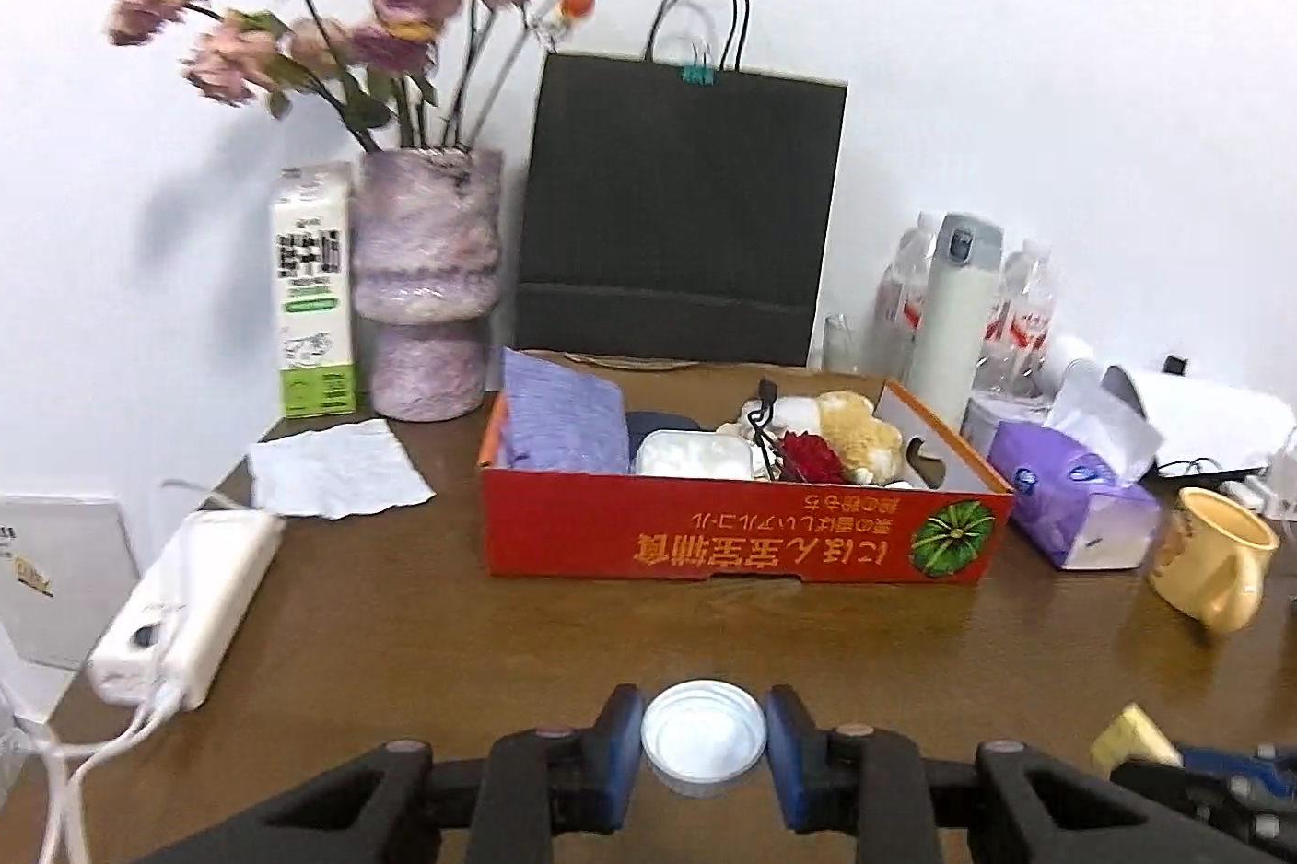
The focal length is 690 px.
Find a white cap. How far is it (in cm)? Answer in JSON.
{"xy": [700, 729], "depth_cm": 12.7}
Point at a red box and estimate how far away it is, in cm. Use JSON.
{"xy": [546, 525], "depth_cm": 36.9}
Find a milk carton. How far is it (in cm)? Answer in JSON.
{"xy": [310, 209], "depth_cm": 46.8}
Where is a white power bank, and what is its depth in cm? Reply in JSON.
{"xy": [183, 612], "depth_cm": 27.2}
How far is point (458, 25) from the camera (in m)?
0.461
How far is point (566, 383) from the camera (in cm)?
47.8
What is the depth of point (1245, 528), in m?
0.438
